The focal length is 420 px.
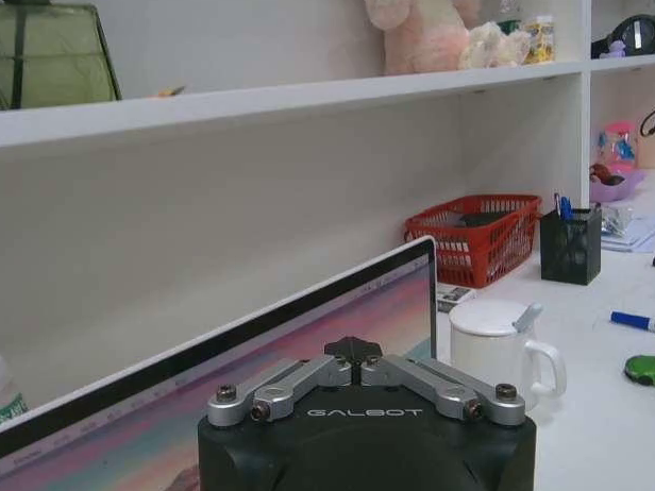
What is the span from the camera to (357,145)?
2.360 feet

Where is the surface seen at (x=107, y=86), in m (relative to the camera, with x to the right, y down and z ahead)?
(-0.189, -0.137, 0.362)

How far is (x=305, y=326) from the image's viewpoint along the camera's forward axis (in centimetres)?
25.5

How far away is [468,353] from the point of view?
416 millimetres

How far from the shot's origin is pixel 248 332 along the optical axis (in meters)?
0.229

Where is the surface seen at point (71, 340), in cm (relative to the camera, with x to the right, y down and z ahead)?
(-29.0, 10.8, 47.2)

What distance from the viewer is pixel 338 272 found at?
72.1cm

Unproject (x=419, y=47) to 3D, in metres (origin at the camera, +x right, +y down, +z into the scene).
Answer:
(0.132, -0.285, 0.603)

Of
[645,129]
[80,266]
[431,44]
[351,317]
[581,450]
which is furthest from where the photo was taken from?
[645,129]

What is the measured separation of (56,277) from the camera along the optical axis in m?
0.457

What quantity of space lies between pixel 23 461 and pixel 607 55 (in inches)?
48.37

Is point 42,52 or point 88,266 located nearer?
point 42,52

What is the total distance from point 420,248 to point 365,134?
0.457 m

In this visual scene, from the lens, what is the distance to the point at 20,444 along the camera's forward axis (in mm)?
170

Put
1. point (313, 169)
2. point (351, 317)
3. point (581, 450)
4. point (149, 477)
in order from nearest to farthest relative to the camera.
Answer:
1. point (149, 477)
2. point (351, 317)
3. point (581, 450)
4. point (313, 169)

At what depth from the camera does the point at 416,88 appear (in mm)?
440

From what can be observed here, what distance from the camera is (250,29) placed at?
571 millimetres

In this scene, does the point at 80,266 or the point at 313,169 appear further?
the point at 313,169

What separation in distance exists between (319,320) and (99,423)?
0.128 meters

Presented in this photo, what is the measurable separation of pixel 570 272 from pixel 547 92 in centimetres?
32.8

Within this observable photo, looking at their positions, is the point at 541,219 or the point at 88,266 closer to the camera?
the point at 88,266

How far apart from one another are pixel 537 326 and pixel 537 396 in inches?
6.80

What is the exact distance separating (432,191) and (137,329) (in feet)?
1.994
